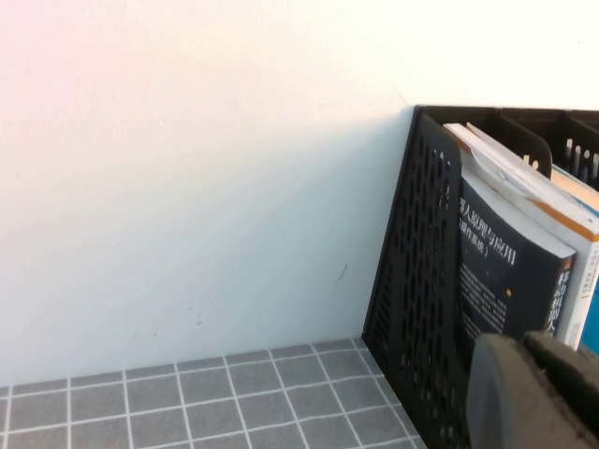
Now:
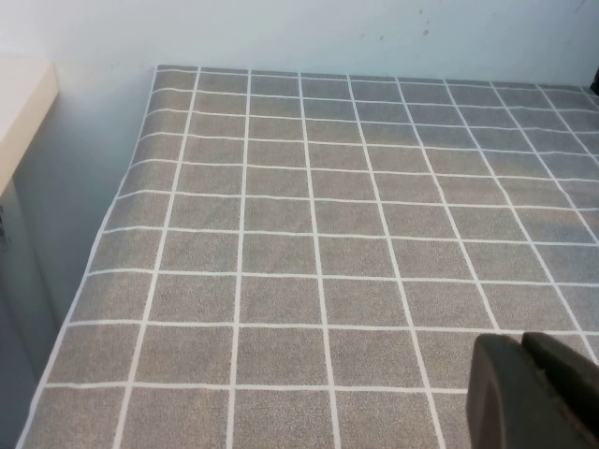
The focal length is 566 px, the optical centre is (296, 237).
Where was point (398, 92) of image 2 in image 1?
[178, 387]
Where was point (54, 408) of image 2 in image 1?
out of view
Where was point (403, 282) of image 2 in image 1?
out of view
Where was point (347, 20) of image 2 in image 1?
[115, 327]
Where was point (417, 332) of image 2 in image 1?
out of view
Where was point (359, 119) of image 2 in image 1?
[134, 445]
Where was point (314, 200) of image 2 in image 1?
out of view
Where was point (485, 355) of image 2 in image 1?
on the gripper
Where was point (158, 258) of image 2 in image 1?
out of view
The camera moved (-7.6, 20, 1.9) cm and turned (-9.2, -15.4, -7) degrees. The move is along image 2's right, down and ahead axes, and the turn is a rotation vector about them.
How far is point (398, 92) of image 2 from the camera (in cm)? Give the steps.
Same point in image 1: (178, 387)
Lens distortion: small
With the camera's turn undone = (178, 387) rotated by (9.2, 15.4, 7) degrees = (322, 285)
Parallax in y = 285 - 92 = 193 px
Pixels from centre = 285 - 237 = 48 px
Depth = (focal length * move down - pixels from centre * move ahead) / parallax = (566 * 20 - 48 * 1.9) / 193 = (11320 - 91.2) / 193 = 11228.8 / 193 = 58.2 cm
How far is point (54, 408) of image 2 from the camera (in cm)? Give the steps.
Same point in image 1: out of view, so can't triangulate
Depth ~ 27.2 cm
